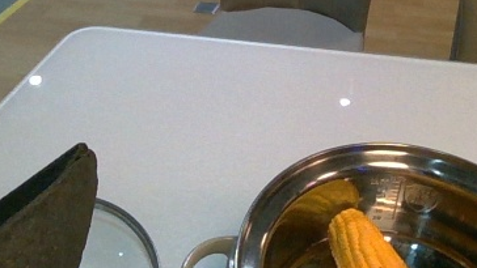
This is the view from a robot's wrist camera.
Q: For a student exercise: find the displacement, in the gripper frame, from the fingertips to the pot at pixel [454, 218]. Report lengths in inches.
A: 5.6 in to the right, 9.7 in down, 8.4 in forward
